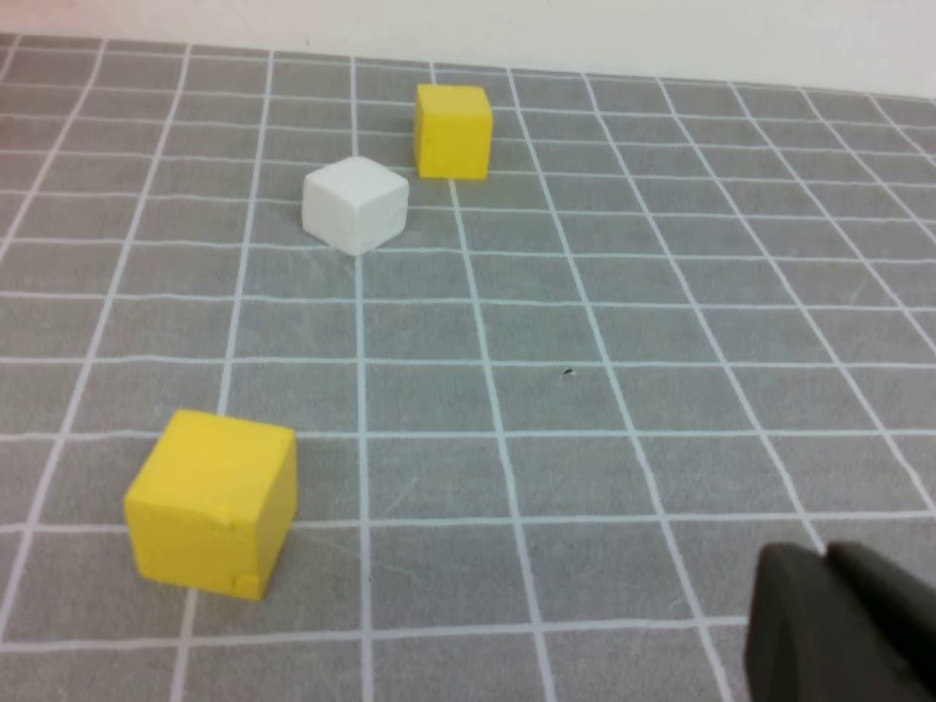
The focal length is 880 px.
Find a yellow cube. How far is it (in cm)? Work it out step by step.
Position in the image: (209, 505)
Edges: (194, 586), (227, 417)
Size in pixels = √((227 − 194)² + (586 − 417)²) = 172 px
Actual size ≈ 4.7 cm
Depth = focal length × actual size / size in pixels = 880 × 4.7 / 172 = 24.0 cm
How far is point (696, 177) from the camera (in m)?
0.47
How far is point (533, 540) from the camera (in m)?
0.27
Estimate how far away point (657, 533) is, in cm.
27.8
